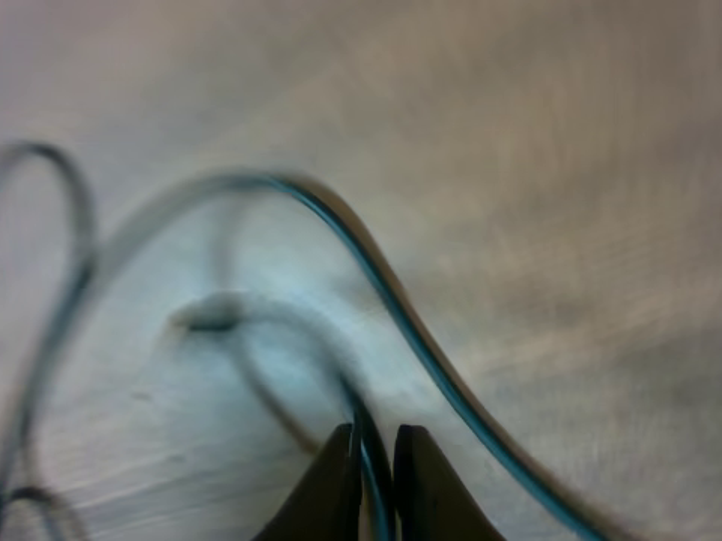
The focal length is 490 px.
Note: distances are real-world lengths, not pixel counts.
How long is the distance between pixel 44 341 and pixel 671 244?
1.051ft

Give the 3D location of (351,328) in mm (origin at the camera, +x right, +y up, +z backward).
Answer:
(-4, -23, -192)

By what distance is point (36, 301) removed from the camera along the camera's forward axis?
0.300 metres

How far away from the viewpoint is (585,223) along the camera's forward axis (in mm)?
153

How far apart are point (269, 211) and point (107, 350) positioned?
4.95 inches

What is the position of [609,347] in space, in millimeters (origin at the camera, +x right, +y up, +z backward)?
(77, -24, -147)

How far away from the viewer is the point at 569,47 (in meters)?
0.159

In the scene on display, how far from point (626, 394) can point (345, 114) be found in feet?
0.477

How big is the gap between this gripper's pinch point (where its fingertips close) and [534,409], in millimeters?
82

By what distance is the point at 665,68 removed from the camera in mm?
144

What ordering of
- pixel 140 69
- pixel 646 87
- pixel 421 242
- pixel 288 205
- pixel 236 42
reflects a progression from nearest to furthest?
pixel 646 87 → pixel 421 242 → pixel 288 205 → pixel 236 42 → pixel 140 69

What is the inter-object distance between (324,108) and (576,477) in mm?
167

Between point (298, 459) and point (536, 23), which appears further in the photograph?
point (298, 459)

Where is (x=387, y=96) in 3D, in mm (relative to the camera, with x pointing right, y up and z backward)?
(11, 68, -192)

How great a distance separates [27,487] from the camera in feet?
0.951

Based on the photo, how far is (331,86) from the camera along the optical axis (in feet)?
0.672

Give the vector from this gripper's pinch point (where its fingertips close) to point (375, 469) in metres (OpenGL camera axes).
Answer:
(0.001, -0.040, -0.086)

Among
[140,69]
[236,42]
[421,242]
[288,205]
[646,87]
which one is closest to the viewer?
[646,87]

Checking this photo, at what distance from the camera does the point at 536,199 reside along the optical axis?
16.1 cm

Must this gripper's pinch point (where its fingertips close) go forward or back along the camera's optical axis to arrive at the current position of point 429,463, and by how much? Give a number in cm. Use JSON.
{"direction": "back", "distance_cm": 2.0}

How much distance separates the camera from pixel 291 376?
0.205 metres

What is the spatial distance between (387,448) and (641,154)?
13.3cm

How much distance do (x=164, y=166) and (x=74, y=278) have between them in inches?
3.57

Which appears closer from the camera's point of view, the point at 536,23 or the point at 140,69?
the point at 536,23

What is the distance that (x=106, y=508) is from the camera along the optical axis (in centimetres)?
25.5

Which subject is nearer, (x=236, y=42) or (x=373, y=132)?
(x=373, y=132)

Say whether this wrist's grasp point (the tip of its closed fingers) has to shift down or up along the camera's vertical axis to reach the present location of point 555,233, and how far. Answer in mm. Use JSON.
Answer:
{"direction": "up", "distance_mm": 47}
